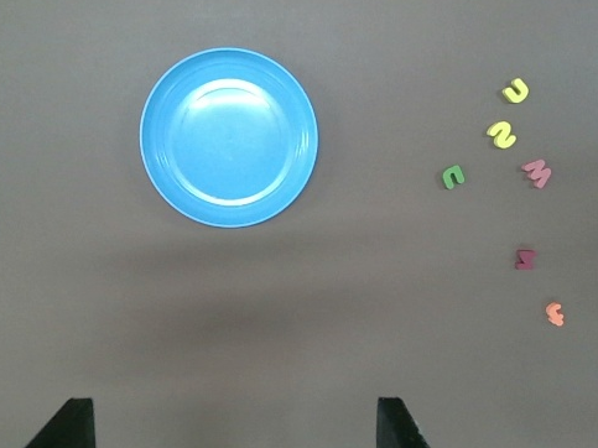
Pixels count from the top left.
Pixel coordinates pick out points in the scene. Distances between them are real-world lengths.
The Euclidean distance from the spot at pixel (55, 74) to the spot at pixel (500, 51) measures 51 cm.
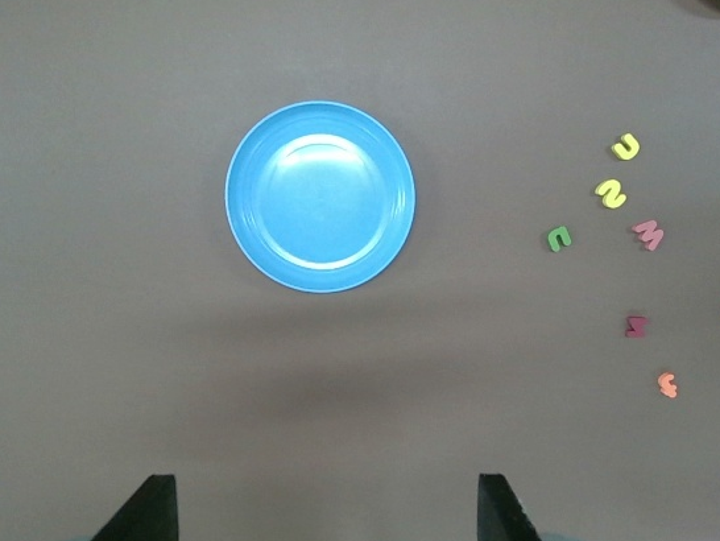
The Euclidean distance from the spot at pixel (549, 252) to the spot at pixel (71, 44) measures 55 cm.
